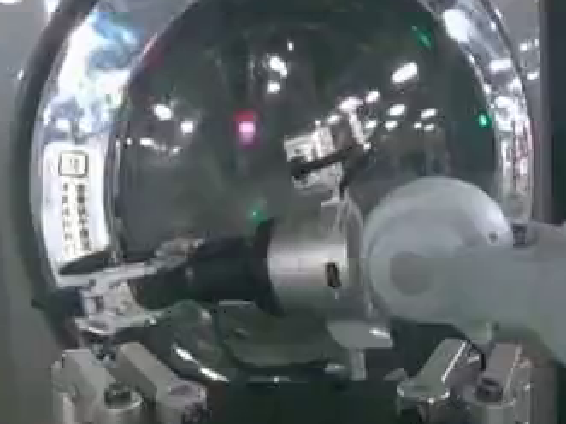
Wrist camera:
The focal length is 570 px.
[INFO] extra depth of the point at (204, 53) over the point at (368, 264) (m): 0.188
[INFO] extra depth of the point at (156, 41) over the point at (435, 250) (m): 0.174
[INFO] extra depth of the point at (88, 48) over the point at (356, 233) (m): 0.124
